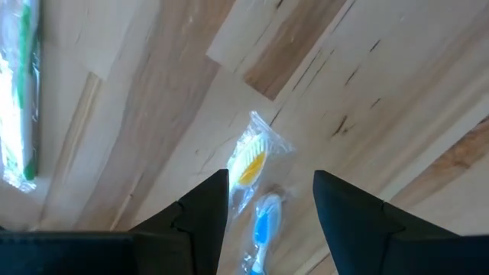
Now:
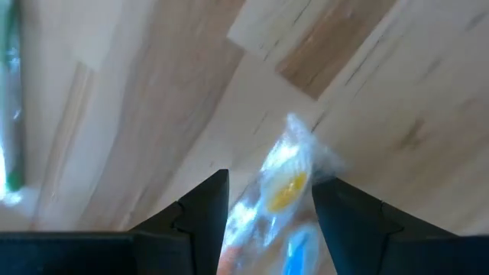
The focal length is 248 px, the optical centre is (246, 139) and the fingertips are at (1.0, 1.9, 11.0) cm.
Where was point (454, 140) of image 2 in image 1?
[370, 129]
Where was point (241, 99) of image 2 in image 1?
[217, 101]
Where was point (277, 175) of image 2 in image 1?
[245, 158]
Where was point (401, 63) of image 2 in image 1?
[330, 75]
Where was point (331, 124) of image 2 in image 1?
[284, 119]
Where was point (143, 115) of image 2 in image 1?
[141, 115]
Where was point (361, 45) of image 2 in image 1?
[302, 61]
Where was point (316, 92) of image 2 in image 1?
[272, 95]
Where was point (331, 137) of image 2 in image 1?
[283, 128]
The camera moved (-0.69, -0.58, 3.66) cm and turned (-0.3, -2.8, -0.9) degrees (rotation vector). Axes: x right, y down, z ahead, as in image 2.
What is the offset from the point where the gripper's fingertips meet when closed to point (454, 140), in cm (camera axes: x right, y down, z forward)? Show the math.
In image 1: (370, 129)
Lens distortion: small
Corrected for the turn = (370, 129) rotated by (0.3, 2.8, 0.9) degrees = (386, 130)
Parallax in x = 386 − 454 = -68 px
Pixels from centre = 386 − 246 = 140 px
Depth = (focal length × move right − pixels from centre × move ahead) ÷ parallax = (248 × (-0.69) − 140 × 3.66) ÷ (-68) = (-171.12 − 512.4) ÷ (-68) = -683.52 ÷ (-68) = 10.1 cm
Right of the camera = (x − centre x) × depth ÷ focal length = (454 − 246) × 10.1 ÷ 248 = 8.5 cm
Down from the camera = (y − centre y) × depth ÷ focal length = (140 − 139) × 10.1 ÷ 248 = 0.0 cm
From the fingertips = (right, down, depth) − fingertips = (8.5, 0.0, 10.1) − (1.0, 1.9, 11.0) = (7.5, -1.9, -0.9) cm
Is that point where the fingertips would close? no
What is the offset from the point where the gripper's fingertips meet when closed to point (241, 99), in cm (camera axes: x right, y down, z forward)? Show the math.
In image 1: (217, 101)
Lens distortion: small
Corrected for the turn = (217, 101) rotated by (0.3, 2.8, 0.9) degrees = (230, 99)
Parallax in x = 230 − 241 = -11 px
Pixels from centre = 230 − 246 = -16 px
Depth = (focal length × move right − pixels from centre × move ahead) ÷ parallax = (248 × (-0.69) − (-16) × 3.66) ÷ (-11) = (-171.12 − (-58.56)) ÷ (-11) = -112.56 ÷ (-11) = 10.2 cm
Right of the camera = (x − centre x) × depth ÷ focal length = (241 − 246) × 10.2 ÷ 248 = -0.2 cm
Down from the camera = (y − centre y) × depth ÷ focal length = (99 − 139) × 10.2 ÷ 248 = -1.6 cm
From the fingertips = (right, down, depth) − fingertips = (-0.2, -1.6, 10.2) − (1.0, 1.9, 11.0) = (-1.2, -3.5, -0.8) cm
Is that point where the fingertips would close? no
